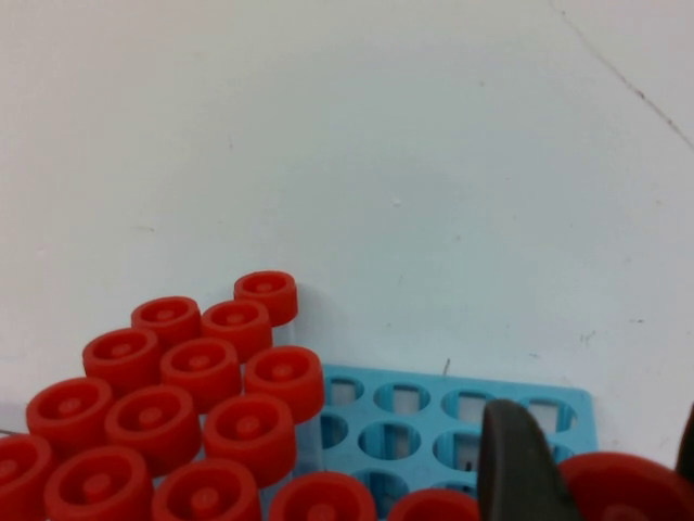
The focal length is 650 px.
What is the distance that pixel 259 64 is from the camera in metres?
0.268

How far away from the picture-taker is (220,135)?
0.923 feet

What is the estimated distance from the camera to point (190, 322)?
0.262 metres

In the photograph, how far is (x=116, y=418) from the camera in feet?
0.672

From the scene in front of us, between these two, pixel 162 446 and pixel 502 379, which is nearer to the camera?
pixel 162 446

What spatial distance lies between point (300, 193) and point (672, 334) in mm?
166

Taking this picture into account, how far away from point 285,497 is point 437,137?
156 mm

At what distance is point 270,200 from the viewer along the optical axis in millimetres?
288

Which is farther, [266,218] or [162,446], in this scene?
[266,218]

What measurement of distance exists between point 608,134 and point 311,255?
0.428 ft

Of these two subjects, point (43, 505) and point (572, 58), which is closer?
point (43, 505)

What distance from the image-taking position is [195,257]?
0.306 m

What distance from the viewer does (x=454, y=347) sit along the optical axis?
0.969 ft

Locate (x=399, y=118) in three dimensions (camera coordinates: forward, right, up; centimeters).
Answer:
(26.6, 2.5, 6.1)

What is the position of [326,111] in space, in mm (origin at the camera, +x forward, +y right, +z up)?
(269, -5, 65)

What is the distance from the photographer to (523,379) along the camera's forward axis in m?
0.295

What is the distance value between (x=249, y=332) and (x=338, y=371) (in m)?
0.066

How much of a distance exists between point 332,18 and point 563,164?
10.7 cm

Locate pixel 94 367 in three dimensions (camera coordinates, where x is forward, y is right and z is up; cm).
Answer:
(23.3, -8.6, -3.5)

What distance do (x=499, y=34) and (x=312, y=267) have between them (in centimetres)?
12.3

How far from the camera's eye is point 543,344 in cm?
28.7
